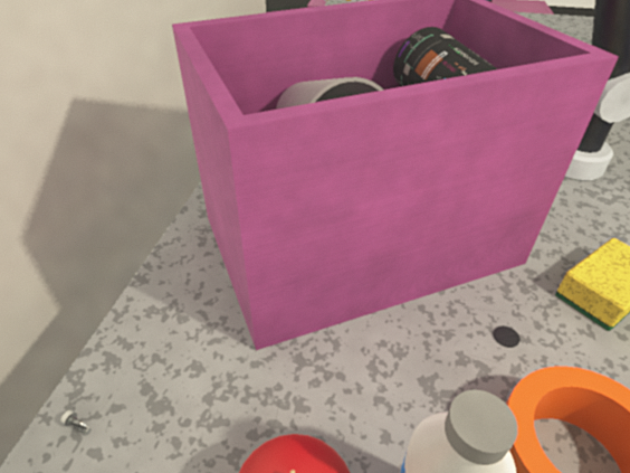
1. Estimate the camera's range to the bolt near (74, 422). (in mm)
352 mm.
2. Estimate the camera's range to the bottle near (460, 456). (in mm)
217 mm.
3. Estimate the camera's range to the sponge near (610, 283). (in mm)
432 mm.
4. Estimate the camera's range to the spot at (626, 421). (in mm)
329 mm.
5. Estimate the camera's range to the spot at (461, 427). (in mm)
210 mm.
